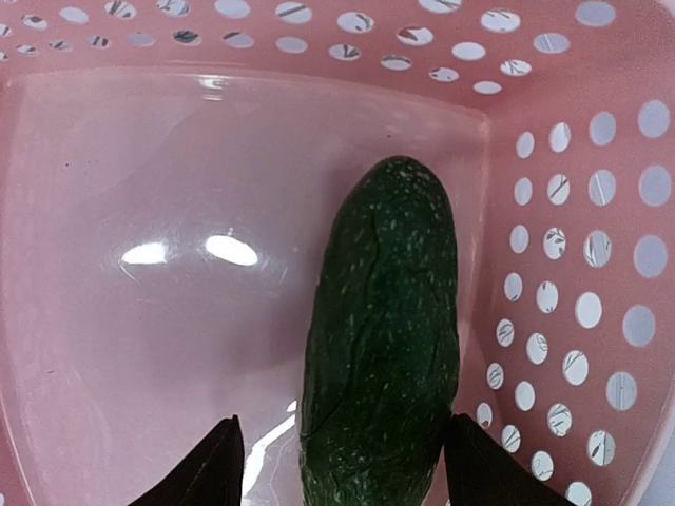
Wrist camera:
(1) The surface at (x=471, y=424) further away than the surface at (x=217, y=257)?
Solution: Nope.
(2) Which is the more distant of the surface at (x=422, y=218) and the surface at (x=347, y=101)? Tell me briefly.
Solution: That would be the surface at (x=347, y=101).
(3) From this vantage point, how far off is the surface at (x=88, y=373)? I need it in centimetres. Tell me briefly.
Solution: I'd say 10.3 cm.
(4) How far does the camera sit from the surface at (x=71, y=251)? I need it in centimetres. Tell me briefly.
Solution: Its depth is about 9.9 cm.
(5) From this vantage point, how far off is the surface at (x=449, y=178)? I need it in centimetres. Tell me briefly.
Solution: It's 11.7 cm away.
